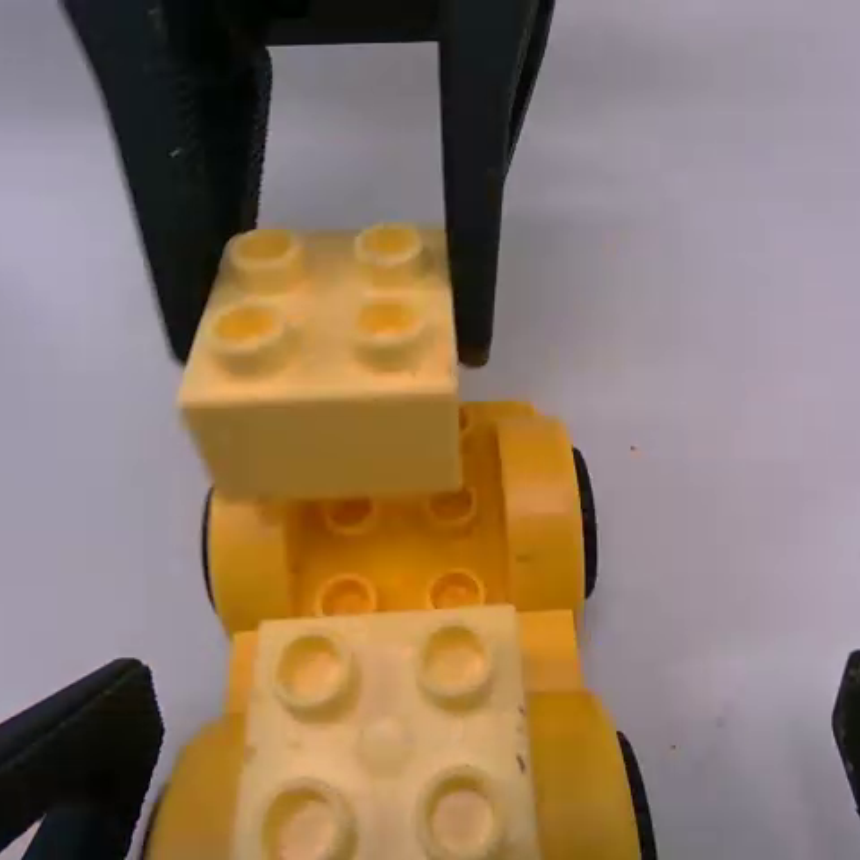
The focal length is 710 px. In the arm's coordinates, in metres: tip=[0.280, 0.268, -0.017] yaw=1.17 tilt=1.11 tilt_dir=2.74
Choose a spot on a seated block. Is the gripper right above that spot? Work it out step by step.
Seated block: pixel (384, 735)
Where the gripper would land: (494, 695)
Offset right in the image ≈ -0.012 m
Offset up in the image ≈ -0.010 m
Image right, in the arm's axes = (cos(yaw), sin(yaw)) = (cos(1.17), sin(1.17)) = (0.390, 0.921)
Image up, in the arm's axes = (-sin(yaw), cos(yaw)) = (-0.921, 0.390)
Move = offset right × image right + offset up × image up = -0.012 × (0.390, 0.921) + (-0.010) × (-0.921, 0.390) = (0.005, -0.015) m
Goal = tip + move = (0.280, 0.268) + (0.005, -0.015) = (0.285, 0.253) m
Distance to move = √(0.005² + (-0.015)²) = 0.016 m
Lined up (within 0.02 m)? 0.016 < 0.02, so yes
